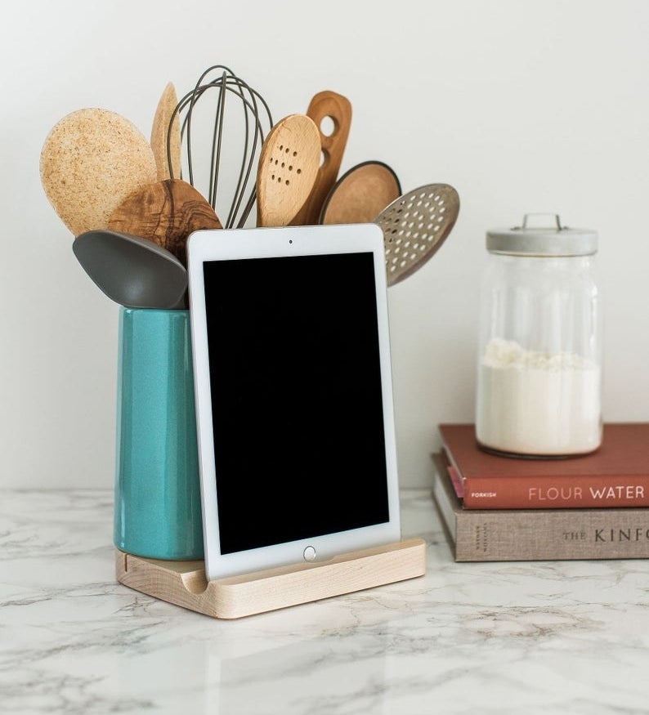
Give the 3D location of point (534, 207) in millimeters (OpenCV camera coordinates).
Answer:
(235, -168, 1052)

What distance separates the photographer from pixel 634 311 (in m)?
1.08

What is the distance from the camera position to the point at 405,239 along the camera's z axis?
34.5 inches

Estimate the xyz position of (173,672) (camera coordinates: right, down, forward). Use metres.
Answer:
(-0.10, 0.21, 0.64)

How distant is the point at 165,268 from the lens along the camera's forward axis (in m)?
0.71

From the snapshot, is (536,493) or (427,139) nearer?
(536,493)

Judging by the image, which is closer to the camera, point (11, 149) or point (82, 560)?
point (82, 560)

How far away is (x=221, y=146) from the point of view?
1.03 m

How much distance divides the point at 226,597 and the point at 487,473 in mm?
282

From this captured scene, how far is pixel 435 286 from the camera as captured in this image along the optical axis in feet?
3.49

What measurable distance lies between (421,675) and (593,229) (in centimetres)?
60

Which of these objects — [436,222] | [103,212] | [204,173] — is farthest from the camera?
[204,173]

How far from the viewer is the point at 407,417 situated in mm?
1089

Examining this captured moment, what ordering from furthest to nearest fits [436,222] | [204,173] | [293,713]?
[204,173] > [436,222] > [293,713]

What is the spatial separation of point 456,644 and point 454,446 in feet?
1.04

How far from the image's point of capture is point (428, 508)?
3.36ft

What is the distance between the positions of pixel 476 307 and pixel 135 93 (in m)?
0.44

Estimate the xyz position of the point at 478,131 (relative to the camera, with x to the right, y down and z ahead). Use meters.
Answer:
(0.17, -0.25, 1.04)

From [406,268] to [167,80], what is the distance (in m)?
0.35

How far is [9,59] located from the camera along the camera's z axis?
1.01 meters

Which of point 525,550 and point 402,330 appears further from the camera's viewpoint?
point 402,330

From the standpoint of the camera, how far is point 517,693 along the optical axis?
62cm

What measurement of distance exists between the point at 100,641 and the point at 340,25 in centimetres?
68
